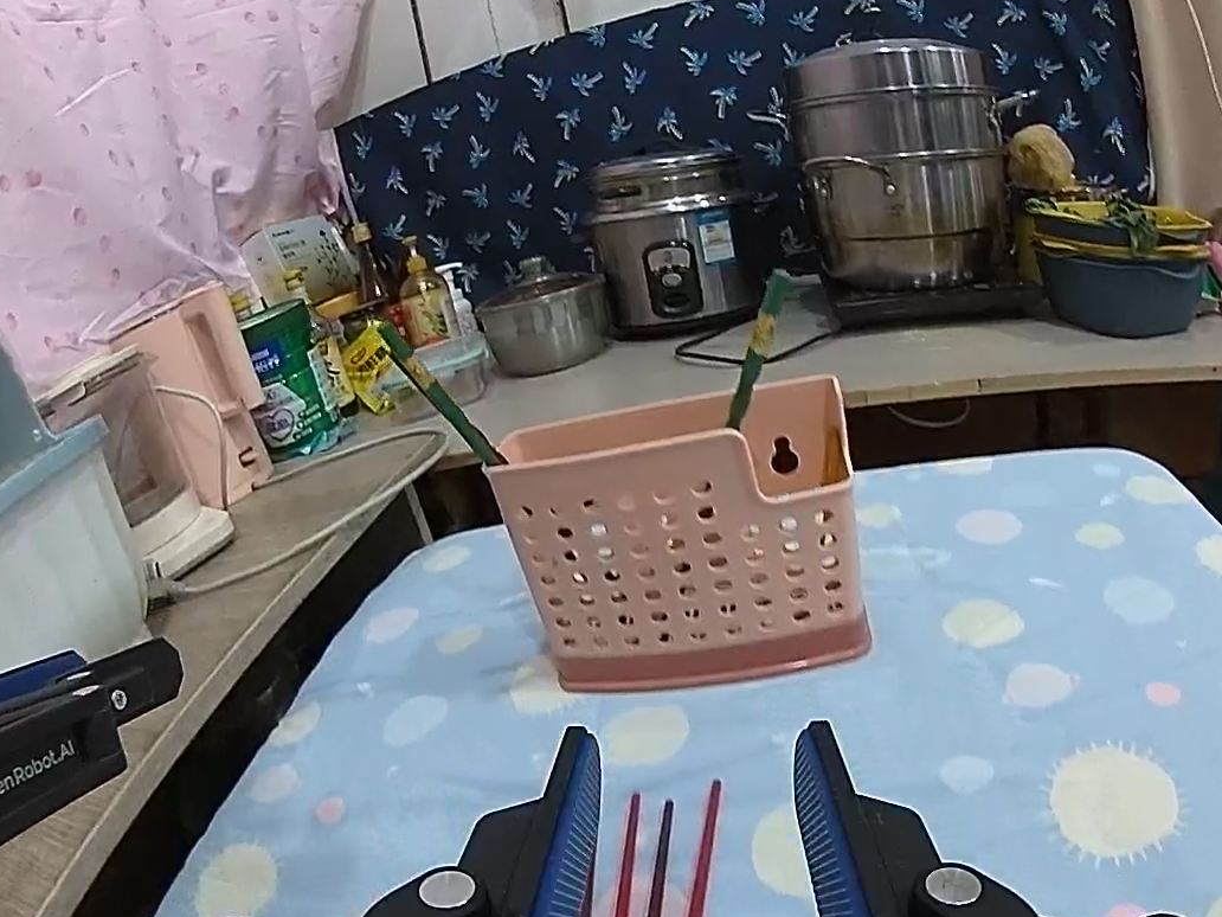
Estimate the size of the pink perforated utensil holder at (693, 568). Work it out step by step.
Physical size ≈ 18.1 cm
Edge pixels: (523, 573), (856, 515)
Size in the image = √((856 − 523)² + (573 − 515)²) = 338 px
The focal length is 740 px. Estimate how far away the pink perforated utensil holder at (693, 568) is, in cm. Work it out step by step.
Distance from the camera = focal length × physical size / size in the image = 740 × 18.1 / 338 = 39.6 cm
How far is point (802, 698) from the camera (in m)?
0.385
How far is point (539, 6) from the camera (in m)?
1.046
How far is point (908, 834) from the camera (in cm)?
8.7
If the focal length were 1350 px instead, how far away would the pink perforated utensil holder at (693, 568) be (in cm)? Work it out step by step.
Distance from the camera = focal length × physical size / size in the image = 1350 × 18.1 / 338 = 72.3 cm
